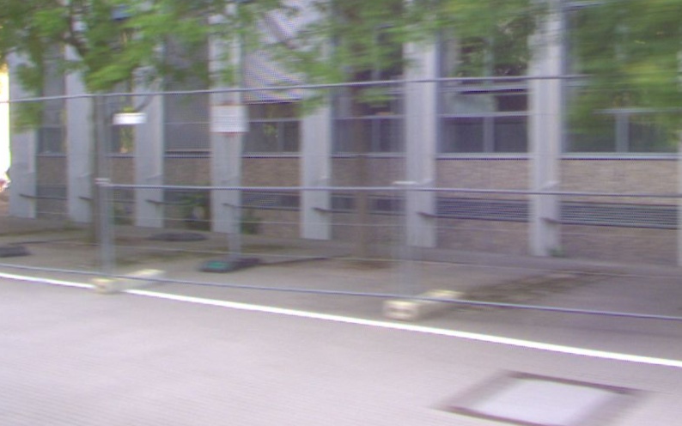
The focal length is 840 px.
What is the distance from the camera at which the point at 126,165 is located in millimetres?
22745

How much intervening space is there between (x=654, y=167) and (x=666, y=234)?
1.11 metres

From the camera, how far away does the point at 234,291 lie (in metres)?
8.77

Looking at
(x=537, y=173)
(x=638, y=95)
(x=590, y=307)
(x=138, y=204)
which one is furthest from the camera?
(x=138, y=204)

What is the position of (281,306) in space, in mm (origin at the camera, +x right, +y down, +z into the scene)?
(-516, 813, 7946)

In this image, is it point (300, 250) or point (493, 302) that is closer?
point (493, 302)

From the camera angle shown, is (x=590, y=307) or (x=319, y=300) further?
(x=319, y=300)

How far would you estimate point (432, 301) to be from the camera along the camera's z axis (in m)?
7.30

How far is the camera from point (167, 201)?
71.6ft

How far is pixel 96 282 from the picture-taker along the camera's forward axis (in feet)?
30.0

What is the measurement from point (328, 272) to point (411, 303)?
2.93 m

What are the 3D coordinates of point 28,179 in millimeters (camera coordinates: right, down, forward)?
(-8638, -969, 25182)

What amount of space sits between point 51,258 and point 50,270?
1062 millimetres

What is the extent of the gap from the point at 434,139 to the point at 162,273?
327 inches

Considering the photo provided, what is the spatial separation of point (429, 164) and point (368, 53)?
307 inches

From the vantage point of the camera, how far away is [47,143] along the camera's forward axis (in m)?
25.5

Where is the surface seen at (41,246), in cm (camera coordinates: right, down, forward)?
(-437, 44, 1333)

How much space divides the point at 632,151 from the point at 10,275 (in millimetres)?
9699

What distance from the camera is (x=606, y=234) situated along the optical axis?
14444 mm

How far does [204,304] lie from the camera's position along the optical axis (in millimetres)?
8198

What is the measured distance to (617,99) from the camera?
5.96 metres

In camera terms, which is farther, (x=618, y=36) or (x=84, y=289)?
(x=84, y=289)

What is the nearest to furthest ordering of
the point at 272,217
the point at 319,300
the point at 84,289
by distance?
the point at 319,300, the point at 84,289, the point at 272,217
